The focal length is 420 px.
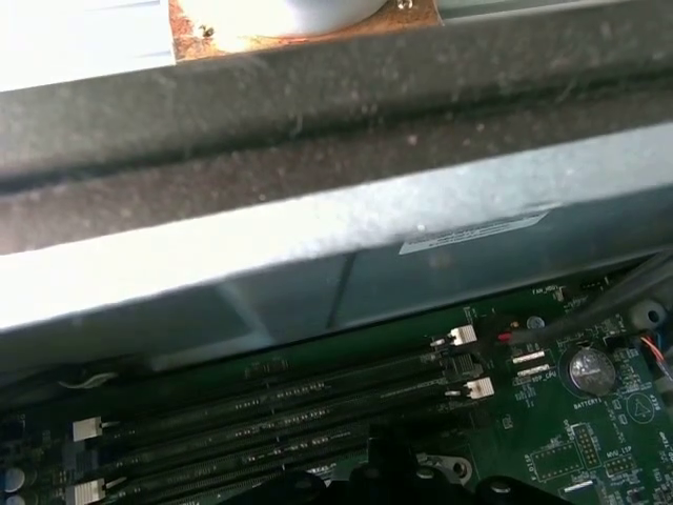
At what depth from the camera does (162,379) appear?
0.548 ft

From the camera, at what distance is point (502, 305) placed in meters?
0.19

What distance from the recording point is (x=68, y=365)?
0.14 meters

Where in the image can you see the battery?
[589, 366]

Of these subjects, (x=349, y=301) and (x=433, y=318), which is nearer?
(x=349, y=301)

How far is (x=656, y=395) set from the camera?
17.9cm

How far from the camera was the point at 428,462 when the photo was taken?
162 millimetres

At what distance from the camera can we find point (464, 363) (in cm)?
16.0

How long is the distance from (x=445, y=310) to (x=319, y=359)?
0.06 metres

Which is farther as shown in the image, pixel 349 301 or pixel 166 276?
pixel 349 301

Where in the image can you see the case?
[317,254]

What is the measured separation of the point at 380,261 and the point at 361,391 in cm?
9.8

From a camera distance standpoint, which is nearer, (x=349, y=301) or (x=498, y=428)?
(x=349, y=301)

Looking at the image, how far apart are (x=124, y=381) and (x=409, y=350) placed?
0.12 metres

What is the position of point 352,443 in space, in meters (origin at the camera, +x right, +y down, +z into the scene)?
(0.006, 0.073, 0.163)

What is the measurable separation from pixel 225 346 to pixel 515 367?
0.12m

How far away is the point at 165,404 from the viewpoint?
164 mm

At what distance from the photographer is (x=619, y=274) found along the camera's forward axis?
0.643 ft

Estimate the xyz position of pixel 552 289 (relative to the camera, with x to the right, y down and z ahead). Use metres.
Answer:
(0.098, 0.015, 0.189)
